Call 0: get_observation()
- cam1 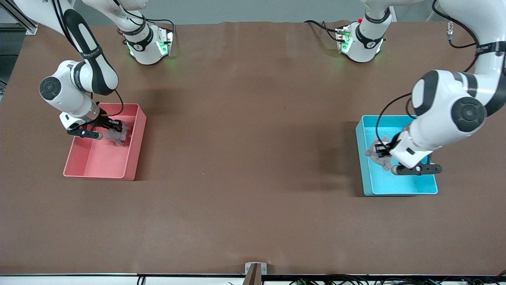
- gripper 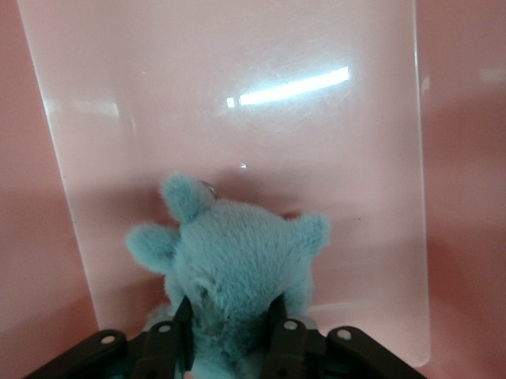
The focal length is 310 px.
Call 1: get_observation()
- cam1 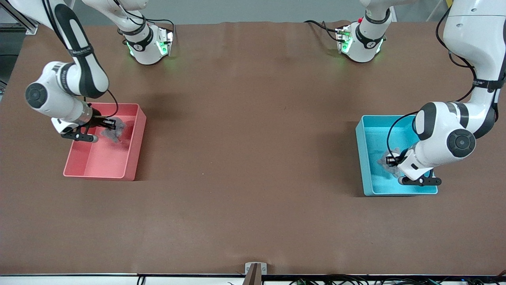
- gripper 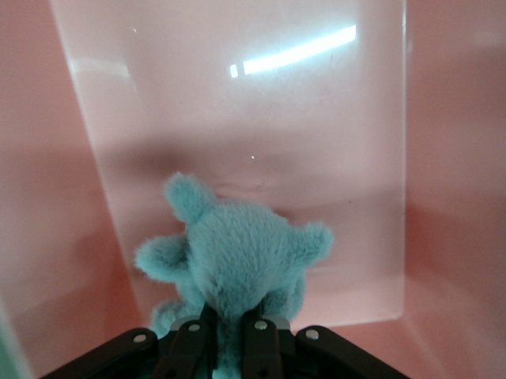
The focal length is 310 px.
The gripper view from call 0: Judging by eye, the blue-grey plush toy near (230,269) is 0.125 meters from the camera.
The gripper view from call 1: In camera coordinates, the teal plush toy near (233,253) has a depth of 0.137 meters.
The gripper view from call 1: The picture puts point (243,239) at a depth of 0.140 meters.
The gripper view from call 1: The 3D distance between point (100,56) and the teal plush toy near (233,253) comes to 0.158 meters.
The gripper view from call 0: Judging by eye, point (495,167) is 0.130 meters from the camera.
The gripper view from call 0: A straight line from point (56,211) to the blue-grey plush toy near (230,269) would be 0.125 meters long.
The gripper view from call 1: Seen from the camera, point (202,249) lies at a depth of 0.141 meters.
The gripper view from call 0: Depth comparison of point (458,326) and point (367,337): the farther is point (458,326).
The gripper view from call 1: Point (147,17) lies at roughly 0.189 meters from the camera.
